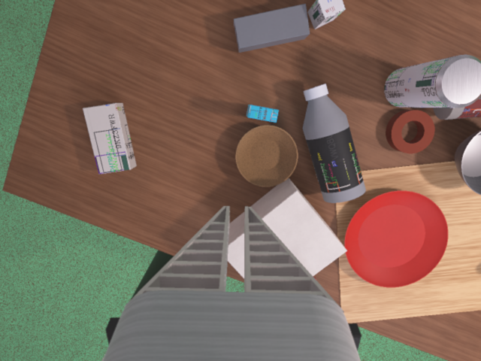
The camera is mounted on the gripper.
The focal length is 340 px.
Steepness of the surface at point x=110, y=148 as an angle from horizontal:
0°
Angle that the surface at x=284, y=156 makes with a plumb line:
50°
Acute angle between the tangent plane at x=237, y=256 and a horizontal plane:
0°
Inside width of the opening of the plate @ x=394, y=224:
15.3 cm
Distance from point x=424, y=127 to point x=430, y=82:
12.7 cm
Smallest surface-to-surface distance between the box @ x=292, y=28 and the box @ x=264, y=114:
7.1 cm
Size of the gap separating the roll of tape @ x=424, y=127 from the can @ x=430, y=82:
0.5 cm
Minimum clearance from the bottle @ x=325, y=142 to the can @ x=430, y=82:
6.8 cm
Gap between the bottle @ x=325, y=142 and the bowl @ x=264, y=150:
1.5 cm
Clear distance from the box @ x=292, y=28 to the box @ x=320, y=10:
0.9 cm
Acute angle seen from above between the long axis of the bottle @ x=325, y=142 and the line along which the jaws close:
70°
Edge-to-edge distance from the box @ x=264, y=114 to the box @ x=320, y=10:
11.9 cm
